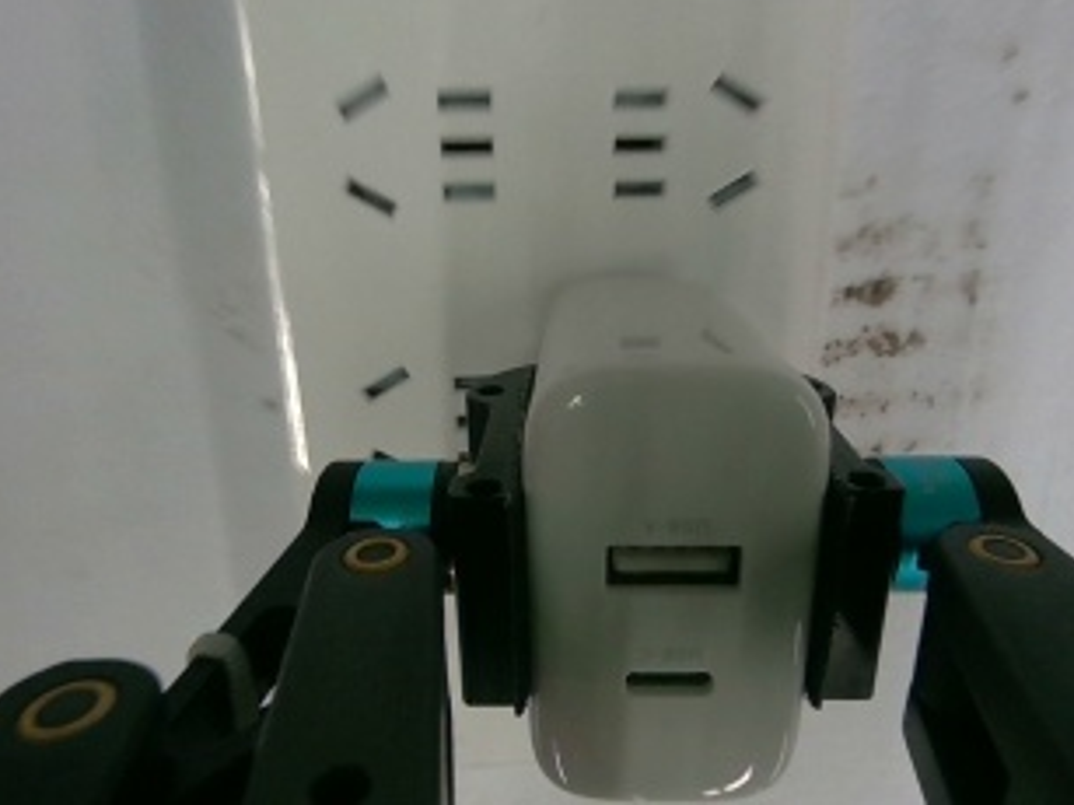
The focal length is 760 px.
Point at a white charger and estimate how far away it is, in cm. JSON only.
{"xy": [680, 428], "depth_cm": 7.2}
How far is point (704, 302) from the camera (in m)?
0.092
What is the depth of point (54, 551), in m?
0.153
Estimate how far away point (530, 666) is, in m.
0.083
